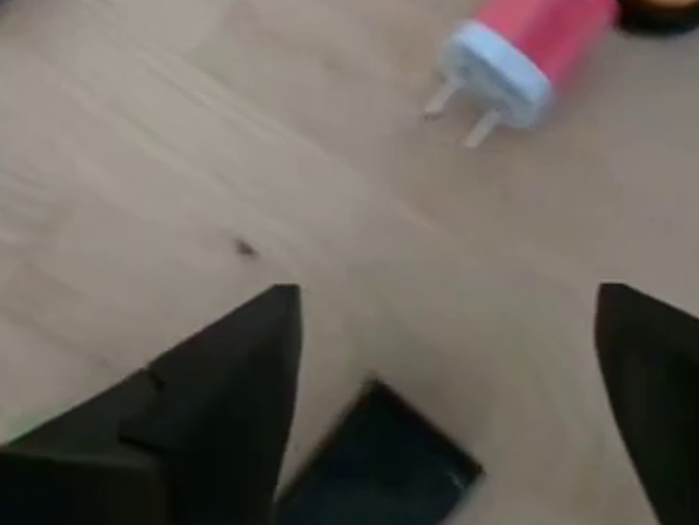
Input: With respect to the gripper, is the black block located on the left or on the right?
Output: left
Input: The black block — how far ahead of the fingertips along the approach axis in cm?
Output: 3.7 centimetres
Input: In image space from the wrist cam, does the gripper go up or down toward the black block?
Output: down
